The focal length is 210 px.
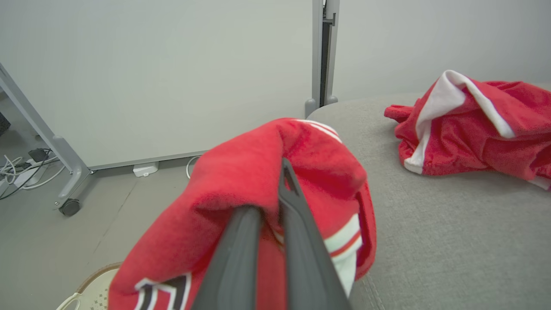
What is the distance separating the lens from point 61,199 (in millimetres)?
735

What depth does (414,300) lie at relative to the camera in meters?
0.182

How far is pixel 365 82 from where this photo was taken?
0.751m

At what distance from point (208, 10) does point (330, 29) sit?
361mm

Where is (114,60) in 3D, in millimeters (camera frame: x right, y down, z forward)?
(-488, -284, 625)

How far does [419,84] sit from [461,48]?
169mm

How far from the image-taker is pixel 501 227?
204 mm

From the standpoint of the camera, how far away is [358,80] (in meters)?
0.742

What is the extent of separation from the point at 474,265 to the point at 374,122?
0.259 metres

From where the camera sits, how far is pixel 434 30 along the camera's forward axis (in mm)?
649

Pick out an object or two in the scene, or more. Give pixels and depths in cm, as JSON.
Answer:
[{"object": "castor", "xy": [68, 207], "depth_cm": 74.5}]

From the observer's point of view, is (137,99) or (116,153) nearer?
(137,99)

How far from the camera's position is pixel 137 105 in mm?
719

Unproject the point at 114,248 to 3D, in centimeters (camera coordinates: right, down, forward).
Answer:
(-49.6, 29.8, 63.6)

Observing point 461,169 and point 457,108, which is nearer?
point 457,108

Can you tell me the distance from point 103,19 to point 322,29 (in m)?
0.629

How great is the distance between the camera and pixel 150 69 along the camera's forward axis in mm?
653

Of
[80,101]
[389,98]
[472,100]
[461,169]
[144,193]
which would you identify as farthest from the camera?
[144,193]
